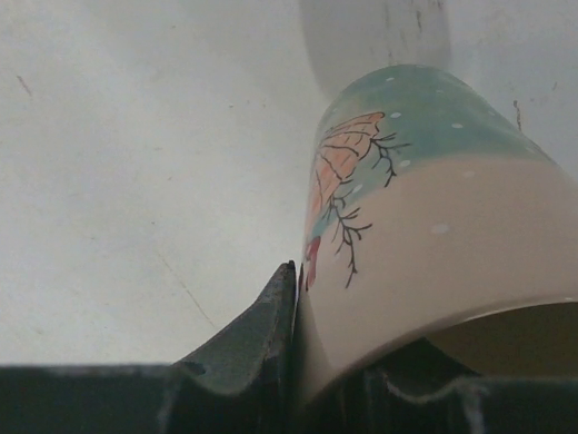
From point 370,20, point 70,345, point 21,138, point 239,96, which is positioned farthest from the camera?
point 70,345

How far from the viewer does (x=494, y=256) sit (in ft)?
0.250

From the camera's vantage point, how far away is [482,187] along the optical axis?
93mm

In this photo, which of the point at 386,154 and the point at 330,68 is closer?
the point at 386,154

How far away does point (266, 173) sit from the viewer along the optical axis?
0.825ft

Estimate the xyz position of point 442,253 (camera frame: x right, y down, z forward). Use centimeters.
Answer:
(2.7, 0.6, 8.1)

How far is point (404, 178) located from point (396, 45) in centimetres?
13.0

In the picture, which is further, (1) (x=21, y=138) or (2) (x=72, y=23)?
(1) (x=21, y=138)

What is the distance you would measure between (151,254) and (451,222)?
227 mm

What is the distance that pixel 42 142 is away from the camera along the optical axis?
257mm

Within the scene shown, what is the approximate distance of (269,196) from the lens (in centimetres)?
25.8

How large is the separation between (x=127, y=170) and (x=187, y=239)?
0.163 feet

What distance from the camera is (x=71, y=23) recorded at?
8.86 inches

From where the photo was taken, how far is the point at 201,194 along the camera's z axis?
0.858 ft

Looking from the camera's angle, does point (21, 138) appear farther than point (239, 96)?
Yes

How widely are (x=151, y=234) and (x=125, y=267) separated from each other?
3.1cm

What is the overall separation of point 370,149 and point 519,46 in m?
0.127

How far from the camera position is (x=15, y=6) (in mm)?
224

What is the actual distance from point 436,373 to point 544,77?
19.2cm

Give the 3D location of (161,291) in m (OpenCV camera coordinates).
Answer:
(-0.077, 0.045, 0.298)

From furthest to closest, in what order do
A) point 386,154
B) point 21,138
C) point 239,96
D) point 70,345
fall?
point 70,345 → point 21,138 → point 239,96 → point 386,154

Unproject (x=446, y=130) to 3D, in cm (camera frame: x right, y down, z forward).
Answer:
(4.1, -2.2, 12.1)

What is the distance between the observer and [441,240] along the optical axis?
84 mm
